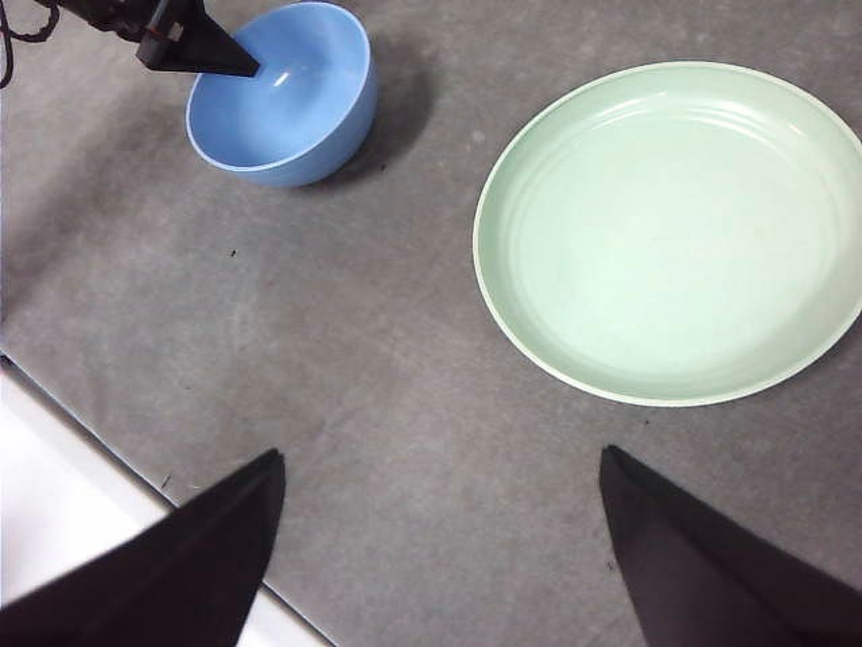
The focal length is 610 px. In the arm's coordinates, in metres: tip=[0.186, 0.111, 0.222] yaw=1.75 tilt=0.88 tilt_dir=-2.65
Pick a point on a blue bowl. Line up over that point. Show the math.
Blue bowl: pixel (283, 127)
Where the gripper would land: (581, 556)
Gap right in the picture ~ -0.183 m
Gap up in the picture ~ 0.293 m
Picture right, in the arm's axes = (cos(yaw), sin(yaw)) = (cos(1.75), sin(1.75)) = (-0.178, 0.984)
Picture up, in the arm's axes = (-sin(yaw), cos(yaw)) = (-0.984, -0.178)
Move = gap right * picture right + gap up * picture up = -0.183 * (-0.178, 0.984) + 0.293 * (-0.984, -0.178) = (-0.256, -0.232) m
Target = tip + move = (0.186, 0.111) + (-0.256, -0.232) = (-0.070, -0.121) m
Distance to move = sqrt((-0.256)**2 + (-0.232)**2) = 0.345 m
Lined up to begin with (within 0.02 m)? 0.345 >= 0.02, so no
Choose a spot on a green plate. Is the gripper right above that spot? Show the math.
Green plate: pixel (668, 229)
Where the gripper would land: (581, 556)
Gap right in the picture ~ 0.064 m
Gap up in the picture ~ 0.168 m
Picture right, in the arm's axes = (cos(yaw), sin(yaw)) = (cos(1.75), sin(1.75)) = (-0.178, 0.984)
Picture up, in the arm's axes = (-sin(yaw), cos(yaw)) = (-0.984, -0.178)
Move = gap right * picture right + gap up * picture up = 0.064 * (-0.178, 0.984) + 0.168 * (-0.984, -0.178) = (-0.177, 0.033) m
Target = tip + move = (0.186, 0.111) + (-0.177, 0.033) = (0.009, 0.144) m
Distance to move = sqrt((-0.177)**2 + 0.033**2) = 0.180 m
Lined up (within 0.02 m)? 0.180 >= 0.02, so no
